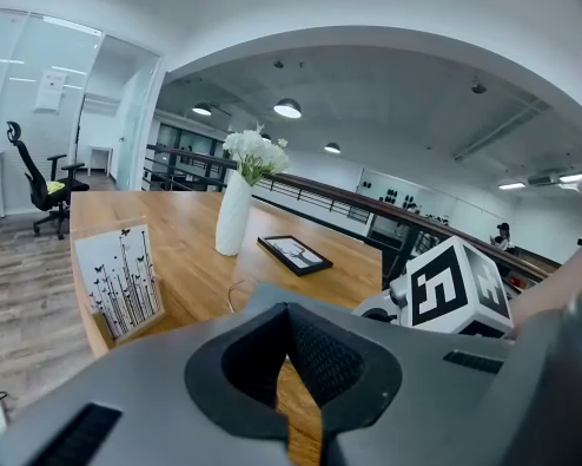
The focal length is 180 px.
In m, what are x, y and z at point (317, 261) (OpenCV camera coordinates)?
(0.081, 0.087, 0.540)

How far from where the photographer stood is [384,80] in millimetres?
2330

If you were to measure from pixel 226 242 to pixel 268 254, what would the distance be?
0.134 m

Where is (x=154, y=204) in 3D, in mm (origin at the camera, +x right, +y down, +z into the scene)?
(-525, -103, 576)

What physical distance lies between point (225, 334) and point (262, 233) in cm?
58.7

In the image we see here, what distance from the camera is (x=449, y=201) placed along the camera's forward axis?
447.6cm

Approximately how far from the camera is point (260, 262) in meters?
0.456

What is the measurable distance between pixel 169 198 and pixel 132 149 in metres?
2.643

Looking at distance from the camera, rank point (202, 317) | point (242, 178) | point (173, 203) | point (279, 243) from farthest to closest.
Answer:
1. point (173, 203)
2. point (279, 243)
3. point (242, 178)
4. point (202, 317)

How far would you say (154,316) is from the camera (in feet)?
0.658

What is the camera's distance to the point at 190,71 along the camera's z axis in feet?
5.919

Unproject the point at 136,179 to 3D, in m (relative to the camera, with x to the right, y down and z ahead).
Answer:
(-2.466, -0.813, 2.191)

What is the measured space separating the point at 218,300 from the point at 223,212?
200 mm

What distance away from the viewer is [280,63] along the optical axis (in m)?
2.557

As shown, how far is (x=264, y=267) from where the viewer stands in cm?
43.9

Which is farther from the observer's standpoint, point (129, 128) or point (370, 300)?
point (129, 128)

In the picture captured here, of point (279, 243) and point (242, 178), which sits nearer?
point (242, 178)

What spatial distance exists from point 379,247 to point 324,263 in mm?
670

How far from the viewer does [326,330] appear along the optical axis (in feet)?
0.256

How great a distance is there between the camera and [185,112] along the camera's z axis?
4506 mm

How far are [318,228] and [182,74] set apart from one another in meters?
3.225

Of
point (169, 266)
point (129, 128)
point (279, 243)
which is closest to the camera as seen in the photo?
point (169, 266)
